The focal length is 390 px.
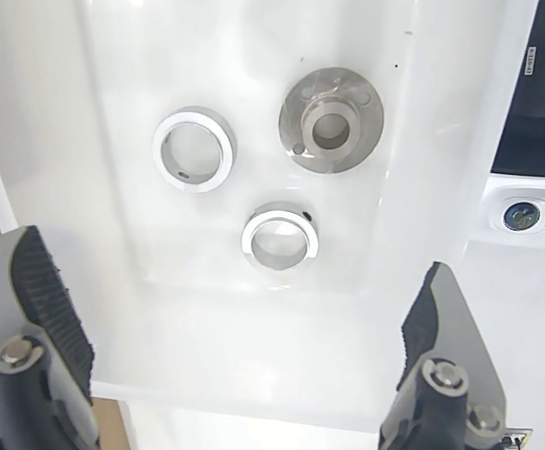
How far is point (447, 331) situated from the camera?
98 millimetres

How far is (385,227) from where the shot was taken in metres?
0.251

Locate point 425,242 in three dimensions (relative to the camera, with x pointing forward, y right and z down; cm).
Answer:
(25.2, 9.6, 1.1)

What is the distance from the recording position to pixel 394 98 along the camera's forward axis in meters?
0.216

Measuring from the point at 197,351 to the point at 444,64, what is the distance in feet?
0.733

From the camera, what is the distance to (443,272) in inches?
4.71

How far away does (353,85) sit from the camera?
204mm

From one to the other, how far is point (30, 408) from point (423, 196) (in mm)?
226

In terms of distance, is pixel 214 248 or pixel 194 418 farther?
pixel 194 418

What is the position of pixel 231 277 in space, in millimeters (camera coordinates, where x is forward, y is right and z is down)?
(278, -29, 38)

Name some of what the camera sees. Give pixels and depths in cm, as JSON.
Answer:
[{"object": "flanged metal hub", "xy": [330, 121], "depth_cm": 20.5}]

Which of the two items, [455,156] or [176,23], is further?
[455,156]

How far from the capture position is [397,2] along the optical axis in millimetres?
196

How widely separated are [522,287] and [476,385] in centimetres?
117.9

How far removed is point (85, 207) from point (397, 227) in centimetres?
21.1

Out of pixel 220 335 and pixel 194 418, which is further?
pixel 194 418

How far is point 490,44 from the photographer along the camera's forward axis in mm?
200

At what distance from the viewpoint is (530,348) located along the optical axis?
1.174m
